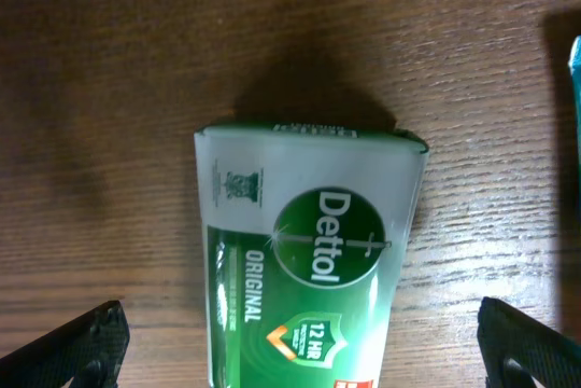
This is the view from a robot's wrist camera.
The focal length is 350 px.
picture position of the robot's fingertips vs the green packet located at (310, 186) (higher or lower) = lower
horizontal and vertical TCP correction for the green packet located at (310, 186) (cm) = right by 0.4 / up by 3.8
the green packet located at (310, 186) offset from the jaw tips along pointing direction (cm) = 0.5
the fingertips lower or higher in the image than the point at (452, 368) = higher
